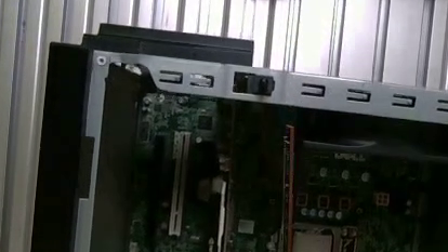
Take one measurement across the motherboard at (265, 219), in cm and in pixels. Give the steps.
Actual size ~ 24.5 cm
Edges: (133, 205), (415, 237)
Size in the image = sqrt((415 - 133)**2 + (237 - 205)**2) = 284 px
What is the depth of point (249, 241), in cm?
36.9
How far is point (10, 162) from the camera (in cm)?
37.8
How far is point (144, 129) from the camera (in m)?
0.365
